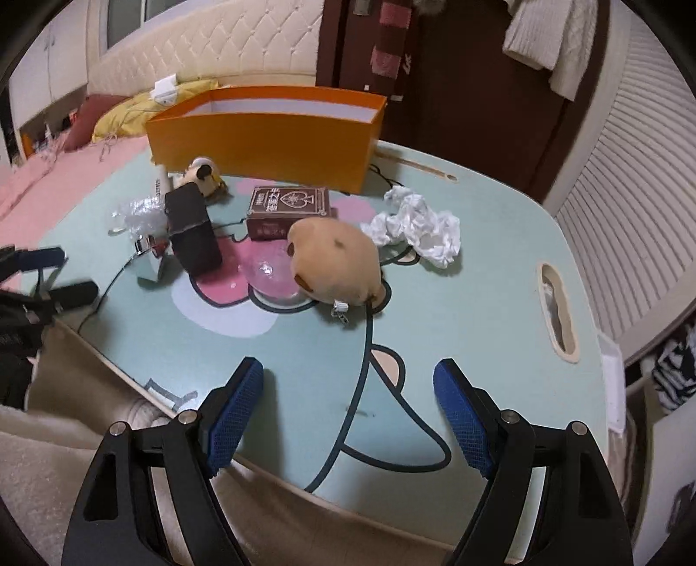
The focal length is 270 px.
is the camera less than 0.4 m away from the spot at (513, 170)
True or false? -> false
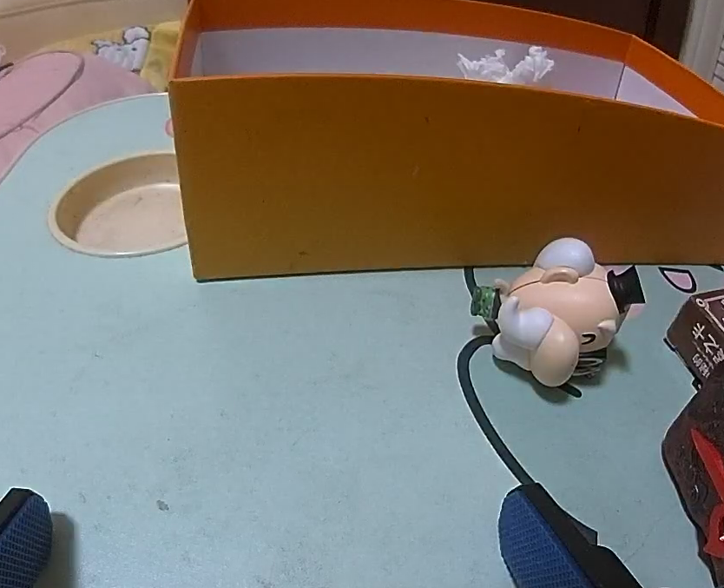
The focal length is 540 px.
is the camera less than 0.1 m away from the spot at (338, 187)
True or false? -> false
